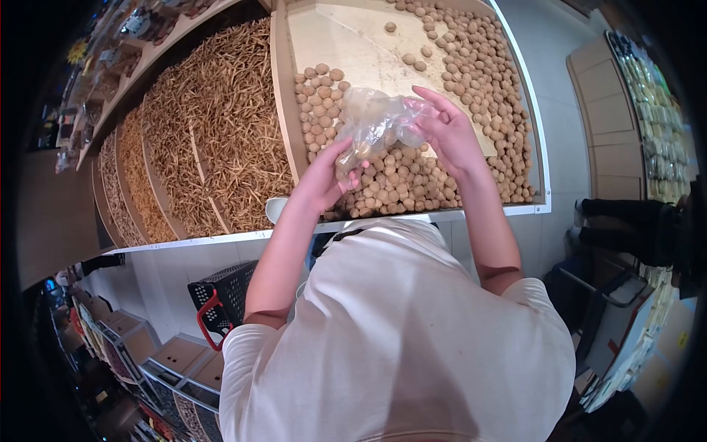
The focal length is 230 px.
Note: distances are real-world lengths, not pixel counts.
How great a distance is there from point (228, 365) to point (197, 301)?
131.7 cm

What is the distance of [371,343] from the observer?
226mm

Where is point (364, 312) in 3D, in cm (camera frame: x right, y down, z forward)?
(0.4, 10.0, 26.6)

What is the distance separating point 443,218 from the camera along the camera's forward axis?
1.865 ft

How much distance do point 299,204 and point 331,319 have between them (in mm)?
184

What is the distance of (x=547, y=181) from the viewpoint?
1.653ft

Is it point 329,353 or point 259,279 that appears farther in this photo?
point 259,279

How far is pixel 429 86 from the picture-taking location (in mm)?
485

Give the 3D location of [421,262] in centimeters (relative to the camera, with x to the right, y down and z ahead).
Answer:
(8.2, 4.3, 30.1)

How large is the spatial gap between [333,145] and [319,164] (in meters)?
0.035

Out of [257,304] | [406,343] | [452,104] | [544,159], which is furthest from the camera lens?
[544,159]

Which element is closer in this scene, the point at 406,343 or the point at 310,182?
the point at 406,343

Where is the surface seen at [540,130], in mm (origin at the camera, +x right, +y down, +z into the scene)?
(543, -304, 472)

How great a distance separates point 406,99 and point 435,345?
0.351m

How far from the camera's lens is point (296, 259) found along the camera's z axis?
0.376 metres

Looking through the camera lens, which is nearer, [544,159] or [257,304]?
[257,304]

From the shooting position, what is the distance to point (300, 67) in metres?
0.477

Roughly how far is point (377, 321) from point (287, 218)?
21.2cm

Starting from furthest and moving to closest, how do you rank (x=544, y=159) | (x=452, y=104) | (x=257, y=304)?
(x=544, y=159) → (x=257, y=304) → (x=452, y=104)

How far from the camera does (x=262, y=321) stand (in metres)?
0.350

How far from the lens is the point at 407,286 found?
27.3 cm

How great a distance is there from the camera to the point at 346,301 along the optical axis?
0.291 metres

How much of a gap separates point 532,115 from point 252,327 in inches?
34.94
